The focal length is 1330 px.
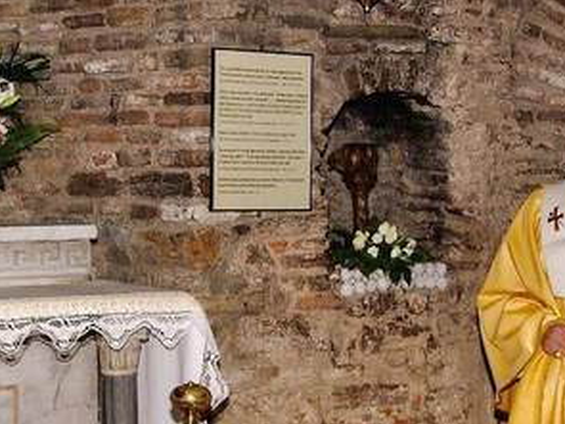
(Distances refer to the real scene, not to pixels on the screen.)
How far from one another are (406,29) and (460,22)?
33 centimetres

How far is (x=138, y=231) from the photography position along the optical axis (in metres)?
6.34

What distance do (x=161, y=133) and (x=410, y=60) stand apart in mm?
1377

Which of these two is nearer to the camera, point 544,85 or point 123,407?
point 123,407

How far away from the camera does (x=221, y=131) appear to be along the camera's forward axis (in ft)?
20.1

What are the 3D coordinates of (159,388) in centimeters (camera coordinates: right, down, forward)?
(-54, 78, 587)

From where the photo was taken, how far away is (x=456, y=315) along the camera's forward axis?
22.9ft

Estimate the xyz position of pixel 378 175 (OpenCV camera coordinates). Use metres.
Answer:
(0.54, -0.20, 7.45)

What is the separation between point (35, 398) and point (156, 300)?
0.79 m

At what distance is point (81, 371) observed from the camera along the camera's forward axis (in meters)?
5.93

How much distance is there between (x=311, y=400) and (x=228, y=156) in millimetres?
1264

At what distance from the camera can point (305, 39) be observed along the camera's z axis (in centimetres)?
636

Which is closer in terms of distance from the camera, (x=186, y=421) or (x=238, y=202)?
(x=186, y=421)

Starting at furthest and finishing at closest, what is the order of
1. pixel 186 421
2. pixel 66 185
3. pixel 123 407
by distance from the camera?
pixel 66 185 > pixel 123 407 > pixel 186 421

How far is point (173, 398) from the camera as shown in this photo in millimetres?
4496

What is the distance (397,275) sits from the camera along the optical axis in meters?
6.72

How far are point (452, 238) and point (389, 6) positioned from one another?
127 cm

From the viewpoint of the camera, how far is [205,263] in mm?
6113

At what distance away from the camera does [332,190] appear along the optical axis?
7.37 m

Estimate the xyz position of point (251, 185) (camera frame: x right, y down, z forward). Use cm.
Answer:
(-14, -12, 622)

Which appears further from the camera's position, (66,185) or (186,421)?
(66,185)

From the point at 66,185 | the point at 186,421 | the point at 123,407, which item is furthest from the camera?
the point at 66,185

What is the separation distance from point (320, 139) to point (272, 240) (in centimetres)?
57
